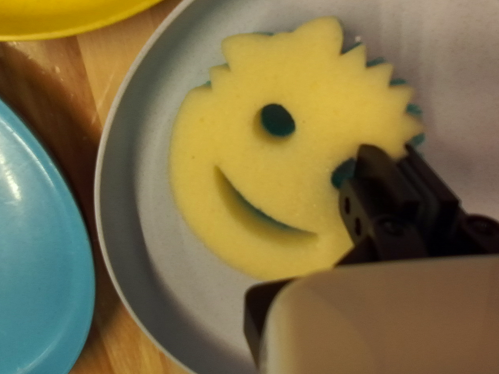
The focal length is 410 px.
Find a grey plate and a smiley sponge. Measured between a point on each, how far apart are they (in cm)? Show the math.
Grey plate: at (483, 38), depth: about 18.1 cm
Smiley sponge: at (272, 127), depth: about 16.5 cm
Offset across the image: about 10.4 cm
Depth offset = 18.1 - 16.5 = 1.6 cm
Straight-line distance = sqrt(offset across the image^2 + depth offset^2) = sqrt(10.4^2 + 1.6^2) = 10.5 cm
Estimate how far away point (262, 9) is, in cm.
17.7
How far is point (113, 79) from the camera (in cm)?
19.1
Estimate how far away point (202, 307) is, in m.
0.235
